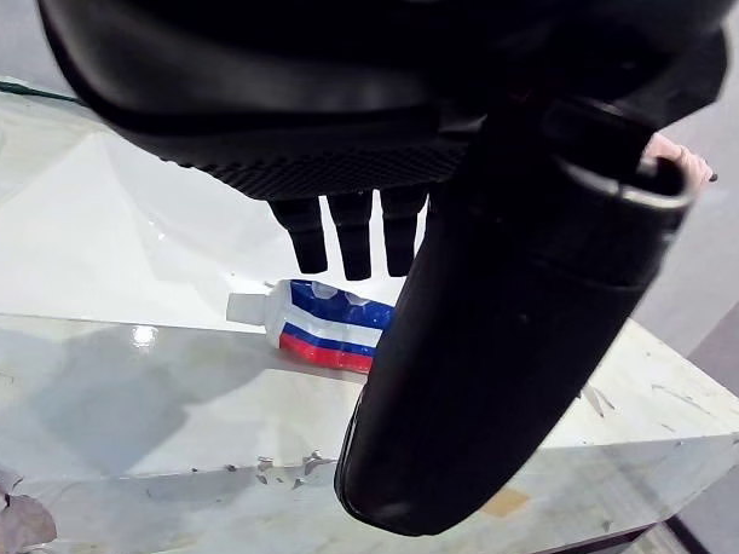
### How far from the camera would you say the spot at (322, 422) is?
around 16.2 cm

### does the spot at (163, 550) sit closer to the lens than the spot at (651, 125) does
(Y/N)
N

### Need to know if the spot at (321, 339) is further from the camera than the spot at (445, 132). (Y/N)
Y

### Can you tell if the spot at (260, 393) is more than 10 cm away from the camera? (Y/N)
Y

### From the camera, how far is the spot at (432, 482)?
around 6.3 cm

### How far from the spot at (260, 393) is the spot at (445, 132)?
around 14.5 cm

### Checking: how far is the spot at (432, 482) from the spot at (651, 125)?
around 6.4 cm

